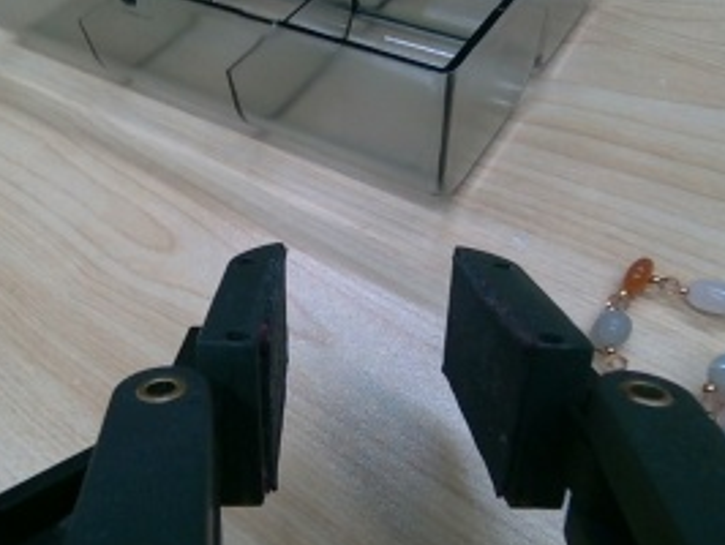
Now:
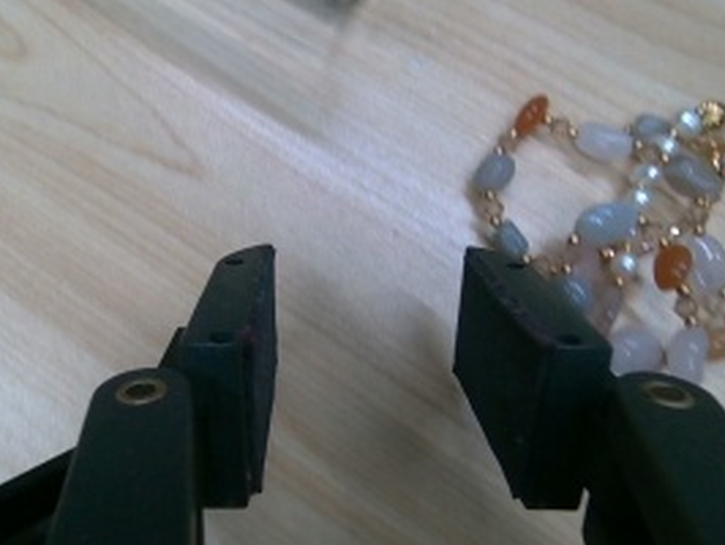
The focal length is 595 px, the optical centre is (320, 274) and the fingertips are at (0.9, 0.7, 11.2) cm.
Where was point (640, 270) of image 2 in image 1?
out of view
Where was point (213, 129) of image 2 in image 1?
[339, 304]
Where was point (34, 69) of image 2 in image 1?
[181, 259]
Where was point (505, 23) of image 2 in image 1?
[595, 201]
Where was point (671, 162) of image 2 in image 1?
out of view
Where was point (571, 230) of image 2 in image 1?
[704, 382]
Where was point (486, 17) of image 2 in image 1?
[577, 198]
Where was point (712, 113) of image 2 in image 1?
out of view
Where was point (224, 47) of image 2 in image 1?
[343, 234]
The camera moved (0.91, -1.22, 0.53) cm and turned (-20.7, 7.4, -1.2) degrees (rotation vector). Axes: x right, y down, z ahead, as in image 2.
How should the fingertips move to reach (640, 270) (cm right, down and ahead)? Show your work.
Same point in image 1: out of view, so can't triangulate
Estimated depth ~ 11.4 cm
Right of the camera = (x - centre x) * depth / focal length = (640 - 320) * 11.4 / 595 = 6.1 cm
Down from the camera = (y - centre y) * depth / focal length = (270 - 274) * 11.4 / 595 = -0.1 cm
Offset = (right, down, depth) - fingertips = (6.1, -0.1, 11.4) - (0.9, 0.7, 11.2) = (5.2, -0.8, 0.2) cm
Between the fingers? no
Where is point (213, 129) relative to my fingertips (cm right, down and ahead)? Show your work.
Same point in image 1: (339, 304)
Lens distortion: small
Corrected for the turn = (339, 304) rotated by (20.7, -7.4, 1.2) degrees = (262, 82)
Disparity in x = 262 - 213 = 49 px
Pixels from centre = 262 - 320 = -58 px
Depth = (focal length * move right - pixels from centre * move ahead) / disparity = (595 * 0.91 - (-58) * 0.53) / 49 = (541.45 - (-30.74)) / 49 = 572.19 / 49 = 11.7 cm
Right of the camera = (x - centre x) * depth / focal length = (213 - 320) * 11.7 / 595 = -2.1 cm
Down from the camera = (y - centre y) * depth / focal length = (129 - 274) * 11.7 / 595 = -2.9 cm
Offset = (right, down, depth) - fingertips = (-2.1, -2.9, 11.7) - (0.9, 0.7, 11.2) = (-3.0, -3.6, 0.5) cm
Between the fingers? no
